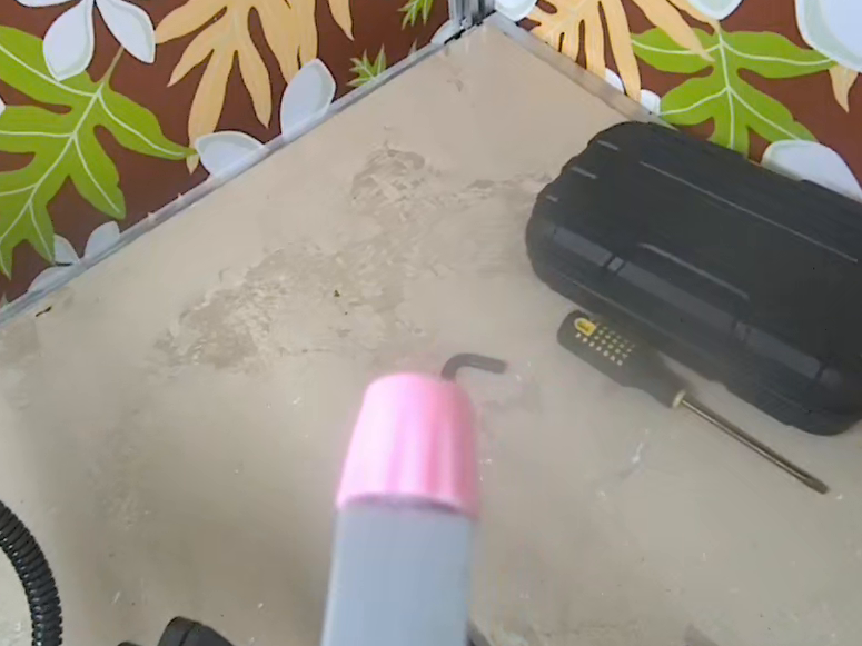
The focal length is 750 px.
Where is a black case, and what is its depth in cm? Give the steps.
Position in the image: (775, 280)
Opposite edges: (675, 358), (781, 174)
Span in the image = √((781 - 675)² + (358 - 174)²) = 212 px
True span ≈ 14.3 cm
Depth = focal length × true span / span in the image = 750 × 14.3 / 212 = 50.6 cm
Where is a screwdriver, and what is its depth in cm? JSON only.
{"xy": [626, 359], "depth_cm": 52.1}
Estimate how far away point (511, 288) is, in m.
0.597
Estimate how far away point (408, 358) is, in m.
0.578
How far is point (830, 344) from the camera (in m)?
0.452
